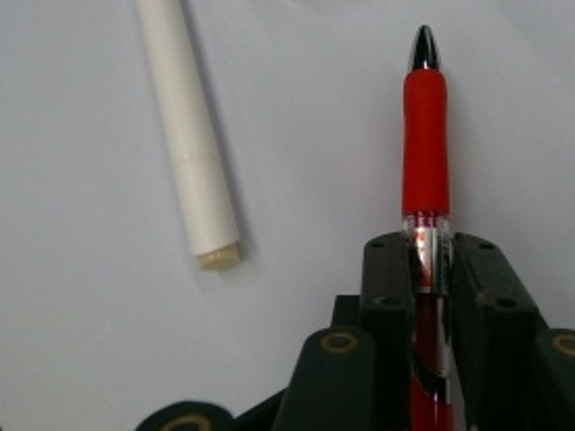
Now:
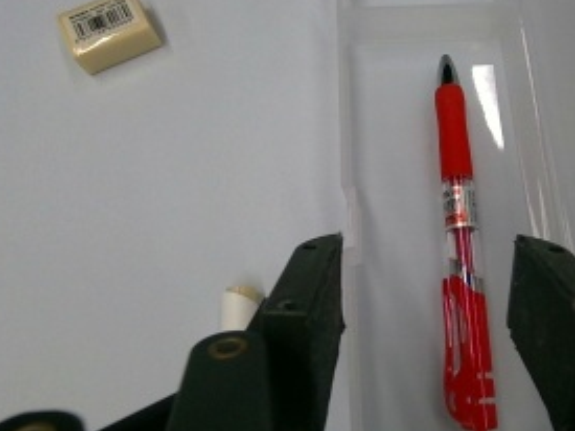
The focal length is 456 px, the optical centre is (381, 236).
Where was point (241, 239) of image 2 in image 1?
out of view
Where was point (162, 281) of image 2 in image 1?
out of view
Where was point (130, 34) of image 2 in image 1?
out of view
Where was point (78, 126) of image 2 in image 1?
out of view
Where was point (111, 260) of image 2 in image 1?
out of view
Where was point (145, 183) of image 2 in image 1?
out of view
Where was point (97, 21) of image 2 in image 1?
out of view
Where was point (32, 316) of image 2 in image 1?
out of view
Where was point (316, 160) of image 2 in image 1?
out of view
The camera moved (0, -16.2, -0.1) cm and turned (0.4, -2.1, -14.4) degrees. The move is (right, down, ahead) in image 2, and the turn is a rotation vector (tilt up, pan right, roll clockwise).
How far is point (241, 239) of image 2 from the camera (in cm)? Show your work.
Same point in image 1: out of view, so can't triangulate
Depth: about 17.0 cm
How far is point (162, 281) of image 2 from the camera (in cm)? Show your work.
Same point in image 1: out of view, so can't triangulate
Depth: about 16.5 cm
